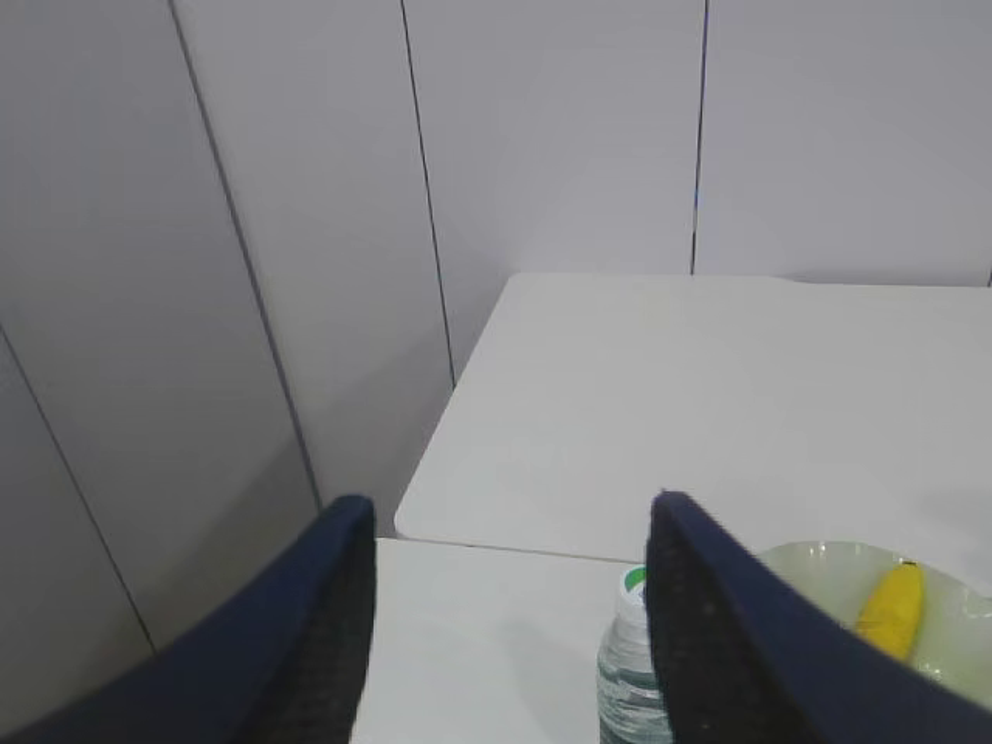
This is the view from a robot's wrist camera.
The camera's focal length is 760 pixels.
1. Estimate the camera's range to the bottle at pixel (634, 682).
Approximately 418 millimetres.
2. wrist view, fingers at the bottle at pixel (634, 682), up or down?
Down.
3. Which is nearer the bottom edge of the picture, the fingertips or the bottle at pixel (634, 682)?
The bottle at pixel (634, 682).
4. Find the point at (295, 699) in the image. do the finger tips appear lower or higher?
Higher.
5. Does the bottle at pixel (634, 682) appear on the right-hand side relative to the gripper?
Yes.
